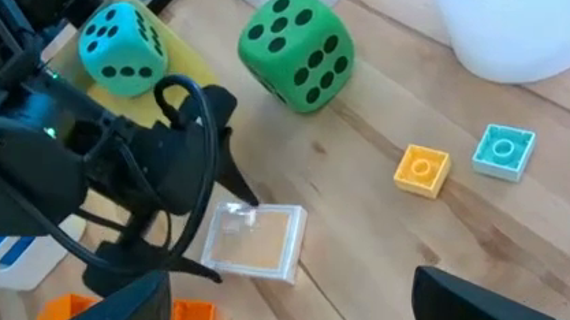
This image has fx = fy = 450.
Comparing how far the teal die at pixel (122, 54) and the yellow block at pixel (423, 167) are from the camera, the farther is the teal die.
The green die at pixel (295, 49) is approximately 4.1 inches in width.
A grasp on the yellow block at pixel (423, 167) requires a jaw opening of about 1.4 inches.
